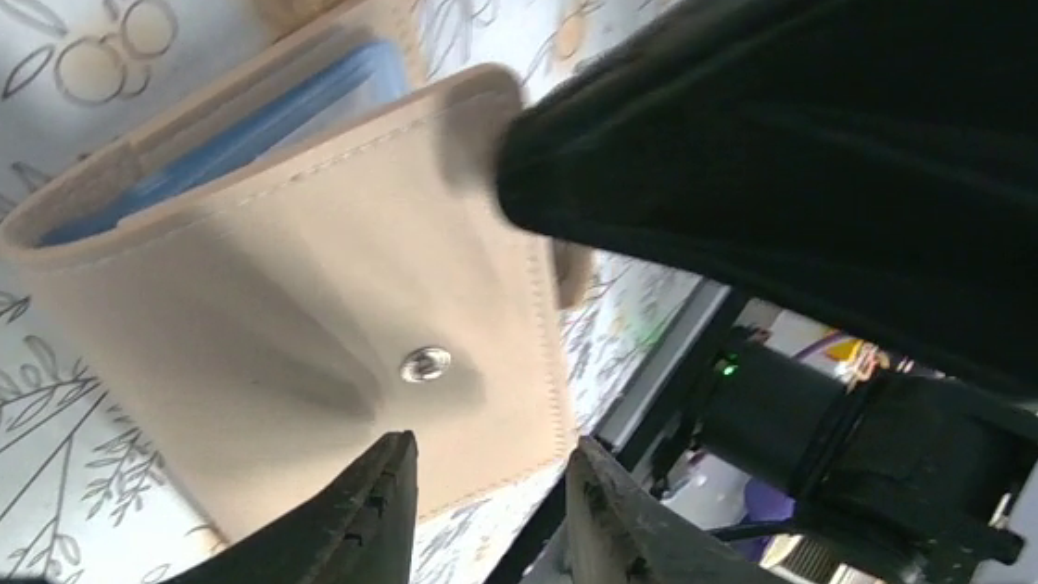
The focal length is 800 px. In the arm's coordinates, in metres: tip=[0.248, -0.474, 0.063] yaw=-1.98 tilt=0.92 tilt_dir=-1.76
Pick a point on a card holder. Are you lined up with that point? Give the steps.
Card holder: pixel (310, 310)
Going straight down, the gripper lands at: (455, 430)
Gap right in the picture ~ -0.019 m
Gap up in the picture ~ 0.036 m
Picture right, in the arm's axes = (cos(yaw), sin(yaw)) = (cos(-1.98), sin(-1.98)) = (-0.398, -0.917)
Picture up, in the arm's axes = (-sin(yaw), cos(yaw)) = (0.917, -0.398)
Move = gap right * picture right + gap up * picture up = -0.019 * (-0.398, -0.917) + 0.036 * (0.917, -0.398) = (0.041, 0.003) m
New position = tip + move = (0.248, -0.474) + (0.041, 0.003) = (0.289, -0.471) m
Distance to move = sqrt(0.041**2 + 0.003**2) = 0.041 m
Lined up (within 0.02 m)? 0.041 >= 0.02, so no
